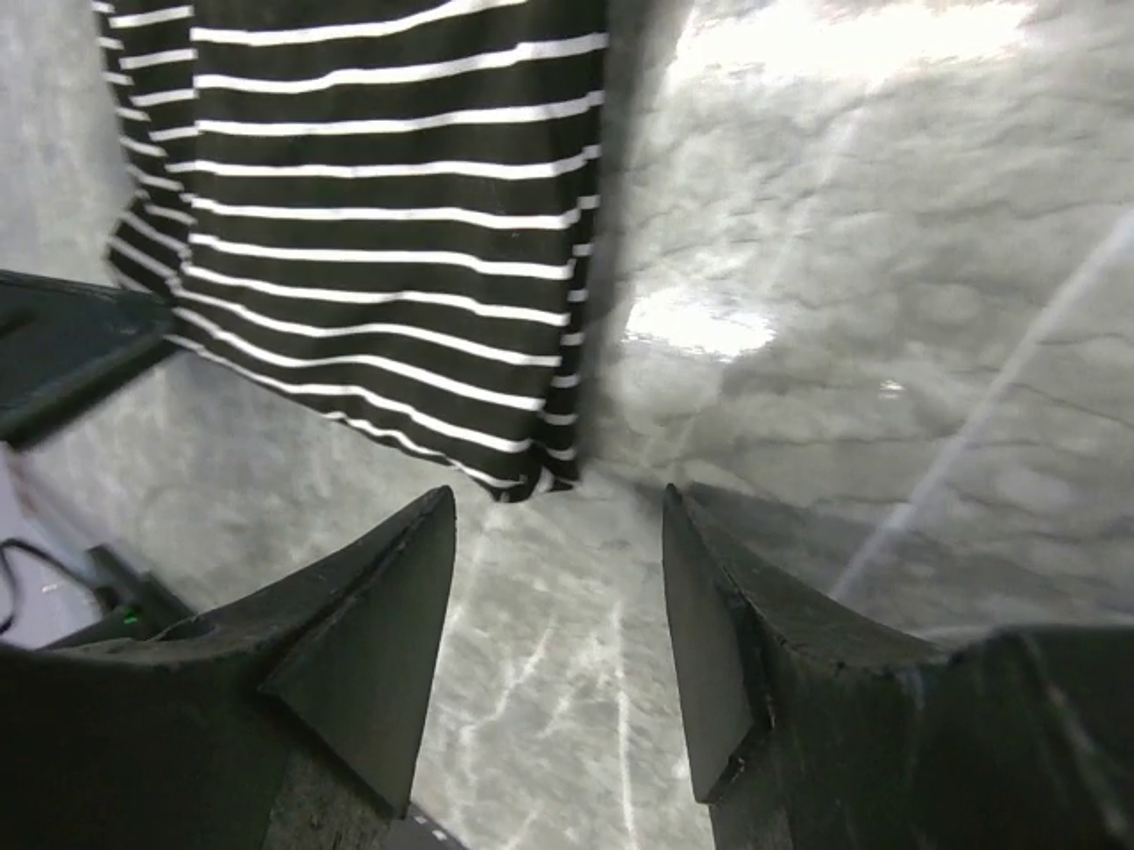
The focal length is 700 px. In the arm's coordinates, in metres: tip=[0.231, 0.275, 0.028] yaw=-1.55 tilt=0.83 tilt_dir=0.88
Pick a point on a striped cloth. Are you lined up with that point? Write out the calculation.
Striped cloth: pixel (360, 216)
Where the gripper would land if lowered vertically: (607, 480)
Offset right in the image ≈ -0.054 m
Offset up in the image ≈ 0.058 m
Image right, in the arm's axes = (cos(yaw), sin(yaw)) = (cos(-1.55), sin(-1.55)) = (0.021, -1.000)
Image up, in the arm's axes = (-sin(yaw), cos(yaw)) = (1.000, 0.021)
Move = offset right × image right + offset up × image up = -0.054 × (0.021, -1.000) + 0.058 × (1.000, 0.021) = (0.057, 0.055) m
New position = tip + move = (0.231, 0.275) + (0.057, 0.055) = (0.288, 0.330) m
Distance to move = √(0.057² + 0.055²) = 0.079 m
Lined up (within 0.02 m)? 0.079 ≥ 0.02, so no
